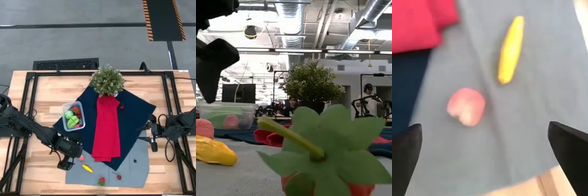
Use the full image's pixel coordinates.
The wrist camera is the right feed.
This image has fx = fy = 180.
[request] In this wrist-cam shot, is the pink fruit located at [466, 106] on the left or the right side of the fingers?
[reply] From what I can see, left.
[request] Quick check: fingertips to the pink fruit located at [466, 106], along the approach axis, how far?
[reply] Estimated 4.2 cm.
